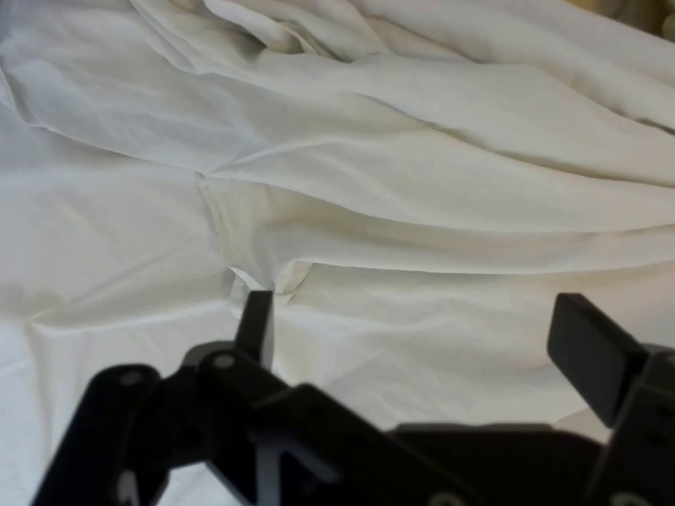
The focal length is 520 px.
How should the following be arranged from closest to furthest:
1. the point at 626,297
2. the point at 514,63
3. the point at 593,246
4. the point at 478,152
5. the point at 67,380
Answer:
the point at 514,63
the point at 478,152
the point at 593,246
the point at 626,297
the point at 67,380

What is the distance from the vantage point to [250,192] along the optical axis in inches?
14.04

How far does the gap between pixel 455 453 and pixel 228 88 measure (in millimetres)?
269

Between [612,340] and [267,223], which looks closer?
[612,340]

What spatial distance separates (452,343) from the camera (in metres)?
0.365

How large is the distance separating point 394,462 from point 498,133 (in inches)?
9.53

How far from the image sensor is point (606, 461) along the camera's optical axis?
0.258 ft

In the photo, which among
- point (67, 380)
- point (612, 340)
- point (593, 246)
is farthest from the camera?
point (67, 380)

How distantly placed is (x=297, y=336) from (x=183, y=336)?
3.71 inches

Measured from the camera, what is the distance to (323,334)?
15.08 inches

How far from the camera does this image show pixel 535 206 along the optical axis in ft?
1.007

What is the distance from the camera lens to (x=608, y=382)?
0.435ft

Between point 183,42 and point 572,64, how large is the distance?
20.9 centimetres

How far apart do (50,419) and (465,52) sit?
409 mm

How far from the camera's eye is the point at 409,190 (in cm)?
30.9

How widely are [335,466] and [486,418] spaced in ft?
1.060

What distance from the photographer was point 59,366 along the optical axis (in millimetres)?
392

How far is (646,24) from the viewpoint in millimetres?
320

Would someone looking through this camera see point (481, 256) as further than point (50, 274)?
No

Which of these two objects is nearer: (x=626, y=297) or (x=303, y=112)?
(x=303, y=112)

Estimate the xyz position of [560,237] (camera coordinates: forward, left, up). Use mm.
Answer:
(321, -135, 9)

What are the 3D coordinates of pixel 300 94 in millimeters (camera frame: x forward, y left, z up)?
(290, 21, 89)

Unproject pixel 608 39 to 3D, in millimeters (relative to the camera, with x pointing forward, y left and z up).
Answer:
(269, -137, 108)
